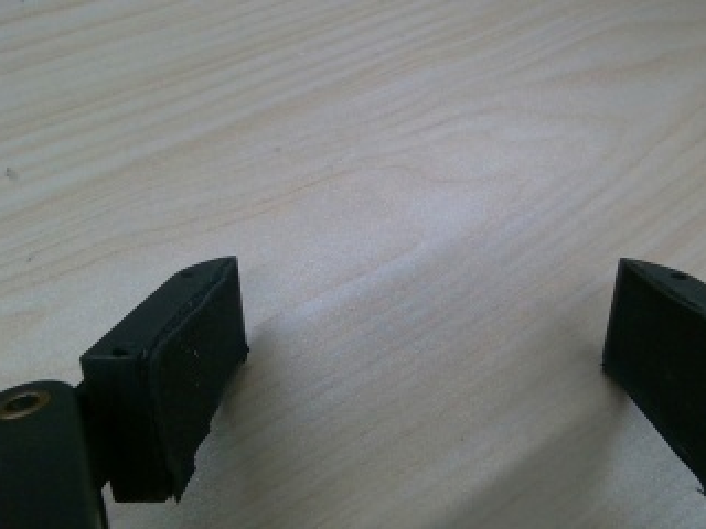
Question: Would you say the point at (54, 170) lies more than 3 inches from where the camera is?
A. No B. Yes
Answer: B

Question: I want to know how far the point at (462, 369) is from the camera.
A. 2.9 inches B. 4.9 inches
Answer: B

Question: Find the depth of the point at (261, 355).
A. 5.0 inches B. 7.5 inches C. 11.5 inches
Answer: A

